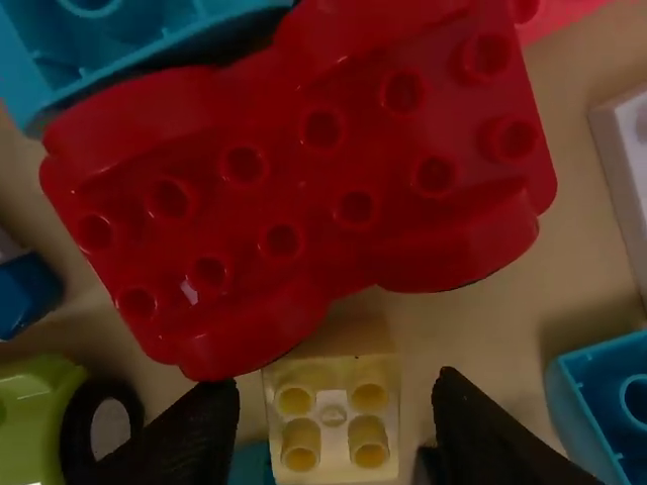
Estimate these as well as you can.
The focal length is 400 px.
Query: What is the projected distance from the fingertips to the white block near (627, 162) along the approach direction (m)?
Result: 0.022 m.
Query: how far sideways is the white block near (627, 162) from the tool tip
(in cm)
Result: Right by 7.0 cm.
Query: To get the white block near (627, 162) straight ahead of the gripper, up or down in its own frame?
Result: Up.
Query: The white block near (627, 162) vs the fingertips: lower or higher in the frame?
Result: Higher.
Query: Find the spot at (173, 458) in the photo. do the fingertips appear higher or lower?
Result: Higher.
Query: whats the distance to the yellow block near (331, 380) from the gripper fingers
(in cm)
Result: 0.6 cm.
